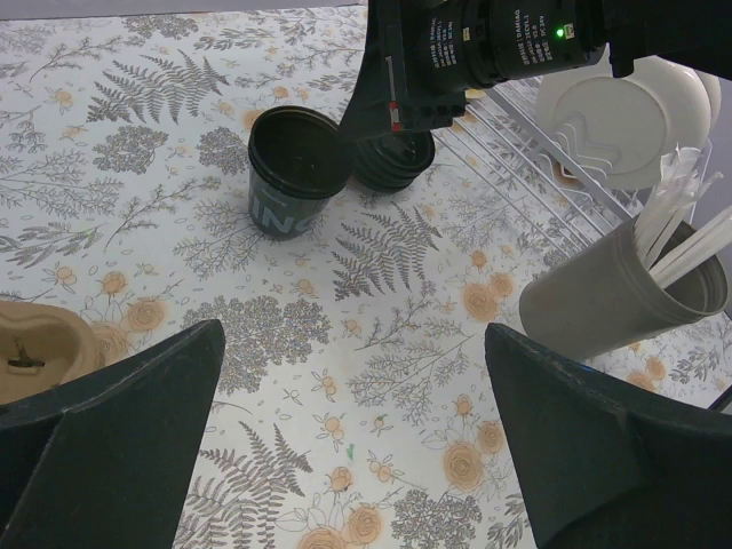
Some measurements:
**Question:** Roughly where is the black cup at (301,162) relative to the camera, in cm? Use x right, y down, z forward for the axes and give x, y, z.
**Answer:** (-5.1, -10.6, 41.0)

